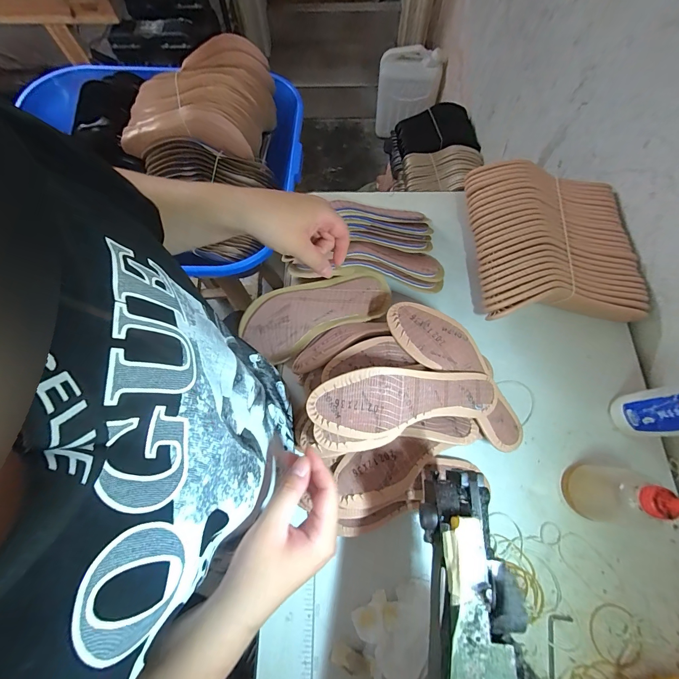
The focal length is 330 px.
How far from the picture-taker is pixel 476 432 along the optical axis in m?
0.41

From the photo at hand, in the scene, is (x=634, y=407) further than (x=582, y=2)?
No

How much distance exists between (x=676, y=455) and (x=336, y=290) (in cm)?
49.8

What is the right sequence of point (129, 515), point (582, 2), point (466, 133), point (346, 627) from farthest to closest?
point (466, 133) → point (582, 2) → point (346, 627) → point (129, 515)

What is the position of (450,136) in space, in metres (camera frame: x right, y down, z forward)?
(0.368, -0.675, 1.093)

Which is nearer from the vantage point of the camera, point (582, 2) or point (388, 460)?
point (388, 460)

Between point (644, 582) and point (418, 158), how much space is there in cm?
107.1

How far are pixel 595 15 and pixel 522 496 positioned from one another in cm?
76.5

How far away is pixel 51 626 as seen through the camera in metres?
0.14

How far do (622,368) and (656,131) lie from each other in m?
0.33

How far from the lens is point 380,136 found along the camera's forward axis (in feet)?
5.43

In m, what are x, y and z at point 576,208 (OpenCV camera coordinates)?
(0.359, -0.198, 0.499)

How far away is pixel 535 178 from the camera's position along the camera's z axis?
1.610ft

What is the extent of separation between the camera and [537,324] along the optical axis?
49.6 cm

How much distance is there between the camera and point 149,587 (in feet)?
0.57

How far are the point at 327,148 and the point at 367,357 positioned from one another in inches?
65.74

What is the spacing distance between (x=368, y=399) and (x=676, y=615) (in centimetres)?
42.3

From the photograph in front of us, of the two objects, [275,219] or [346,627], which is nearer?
[275,219]

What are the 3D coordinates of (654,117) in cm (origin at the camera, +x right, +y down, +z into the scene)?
(43.0, -30.3, 45.1)

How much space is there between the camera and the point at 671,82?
42.7 centimetres

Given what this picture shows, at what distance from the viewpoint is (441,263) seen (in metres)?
0.54

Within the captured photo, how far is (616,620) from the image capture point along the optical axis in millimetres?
372

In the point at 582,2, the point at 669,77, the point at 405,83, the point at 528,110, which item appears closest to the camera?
the point at 669,77
